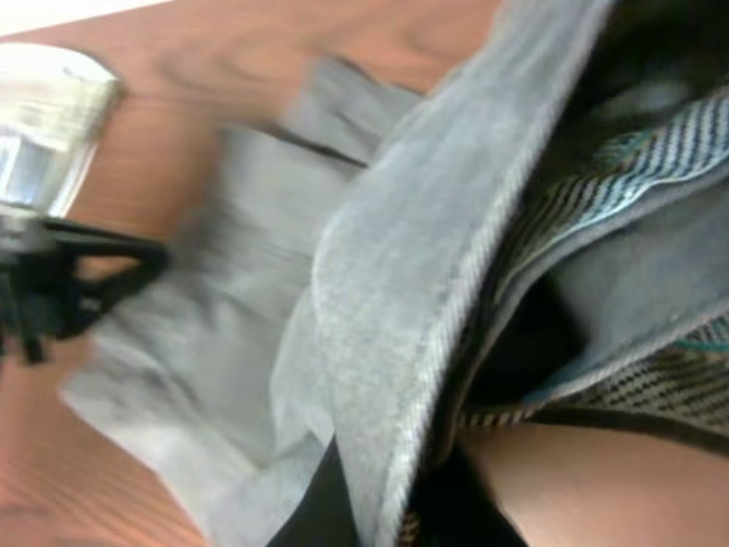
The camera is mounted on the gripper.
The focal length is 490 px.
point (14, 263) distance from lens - 10.6 inches
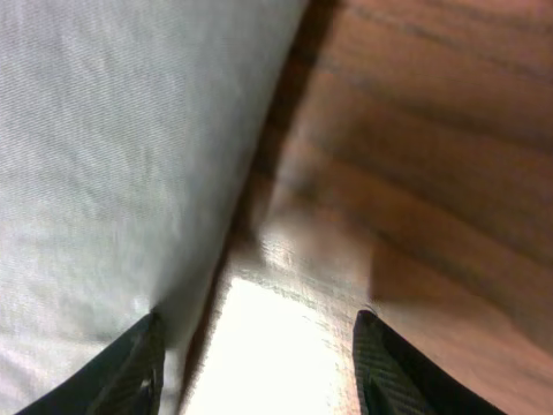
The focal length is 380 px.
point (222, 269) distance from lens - 4.6 inches
